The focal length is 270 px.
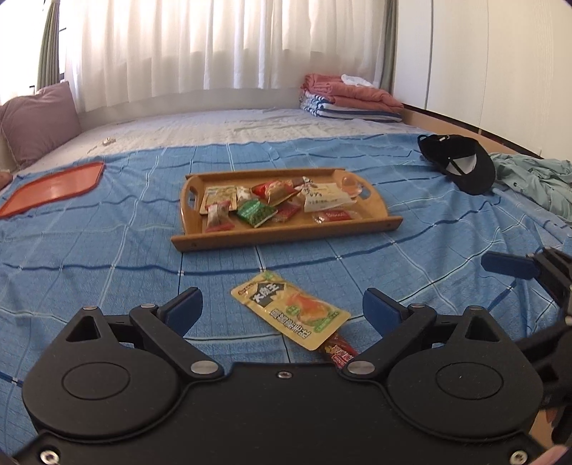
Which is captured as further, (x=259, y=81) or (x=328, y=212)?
(x=259, y=81)

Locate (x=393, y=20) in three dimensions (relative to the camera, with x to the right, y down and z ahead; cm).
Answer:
(75.9, -144.0, 134.9)

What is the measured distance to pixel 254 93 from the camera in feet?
5.11

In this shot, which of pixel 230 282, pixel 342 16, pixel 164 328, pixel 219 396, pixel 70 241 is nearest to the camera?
pixel 219 396

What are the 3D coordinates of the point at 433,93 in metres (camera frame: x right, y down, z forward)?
(0.820, -0.734, 1.188)

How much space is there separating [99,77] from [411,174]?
1783mm

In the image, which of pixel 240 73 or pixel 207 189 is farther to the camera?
pixel 240 73

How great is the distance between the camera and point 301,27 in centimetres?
139.4

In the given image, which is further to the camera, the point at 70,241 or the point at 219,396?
the point at 70,241

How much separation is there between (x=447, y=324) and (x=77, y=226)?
55.5 centimetres

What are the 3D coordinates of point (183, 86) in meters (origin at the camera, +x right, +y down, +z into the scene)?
(-0.626, -0.859, 1.402)

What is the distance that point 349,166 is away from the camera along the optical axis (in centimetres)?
70.7

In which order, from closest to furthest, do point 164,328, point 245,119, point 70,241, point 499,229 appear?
1. point 164,328
2. point 70,241
3. point 499,229
4. point 245,119

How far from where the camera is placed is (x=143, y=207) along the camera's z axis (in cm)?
45.6

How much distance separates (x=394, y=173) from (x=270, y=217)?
42.1 centimetres

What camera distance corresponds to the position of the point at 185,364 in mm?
60

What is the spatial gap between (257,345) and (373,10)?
6.947 feet

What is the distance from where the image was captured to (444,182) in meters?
0.64

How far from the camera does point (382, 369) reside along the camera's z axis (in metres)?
0.06

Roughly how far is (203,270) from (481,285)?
1.314 ft

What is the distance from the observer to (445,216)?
47.6 centimetres

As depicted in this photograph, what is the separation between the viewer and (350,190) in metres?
0.54

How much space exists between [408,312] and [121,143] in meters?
1.15
